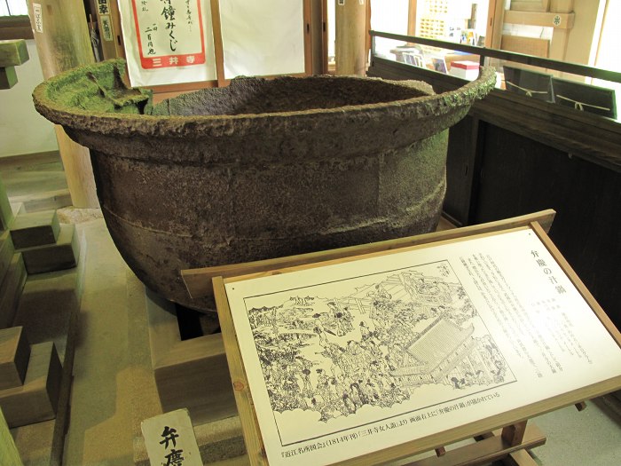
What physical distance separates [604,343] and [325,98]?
1.65 meters

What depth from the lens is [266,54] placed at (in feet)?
12.7

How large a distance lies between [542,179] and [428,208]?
1076 mm

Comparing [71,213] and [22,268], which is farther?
[71,213]

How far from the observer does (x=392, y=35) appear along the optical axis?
362 cm

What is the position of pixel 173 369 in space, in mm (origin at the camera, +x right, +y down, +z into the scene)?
(-427, 426, 1572)

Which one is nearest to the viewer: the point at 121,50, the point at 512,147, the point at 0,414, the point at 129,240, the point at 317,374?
the point at 317,374

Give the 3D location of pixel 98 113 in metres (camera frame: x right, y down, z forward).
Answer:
(-0.54, -0.30, 1.28)

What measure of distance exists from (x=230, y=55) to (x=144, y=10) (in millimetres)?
660

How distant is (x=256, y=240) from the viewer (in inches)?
55.6

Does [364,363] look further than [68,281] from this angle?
No

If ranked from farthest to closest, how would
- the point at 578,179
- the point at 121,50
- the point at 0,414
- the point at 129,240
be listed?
the point at 121,50, the point at 578,179, the point at 129,240, the point at 0,414

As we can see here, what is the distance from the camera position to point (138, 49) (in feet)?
11.5

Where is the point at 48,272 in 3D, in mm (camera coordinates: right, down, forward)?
(-1416, 211, 2725)

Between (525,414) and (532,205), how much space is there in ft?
5.43

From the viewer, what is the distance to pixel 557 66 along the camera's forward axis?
2.18m

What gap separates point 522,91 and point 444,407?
1929 millimetres

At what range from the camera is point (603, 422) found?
73.7 inches

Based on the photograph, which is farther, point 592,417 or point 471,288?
point 592,417

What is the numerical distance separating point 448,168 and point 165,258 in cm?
220

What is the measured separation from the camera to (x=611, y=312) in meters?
2.09

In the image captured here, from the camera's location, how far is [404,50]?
12.1ft

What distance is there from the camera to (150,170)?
138 cm
